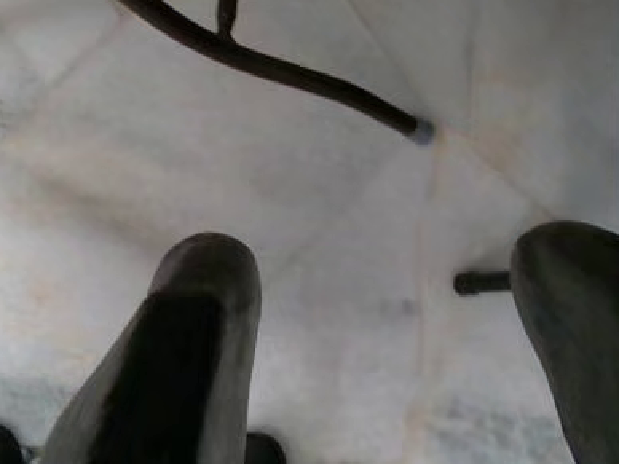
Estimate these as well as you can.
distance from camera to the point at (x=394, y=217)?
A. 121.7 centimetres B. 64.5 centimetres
B
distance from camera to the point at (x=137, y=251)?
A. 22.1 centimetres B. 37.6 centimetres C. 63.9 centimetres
C
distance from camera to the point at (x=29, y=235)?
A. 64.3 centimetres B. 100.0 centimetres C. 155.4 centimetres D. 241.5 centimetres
A
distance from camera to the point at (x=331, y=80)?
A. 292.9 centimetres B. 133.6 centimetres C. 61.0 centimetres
C
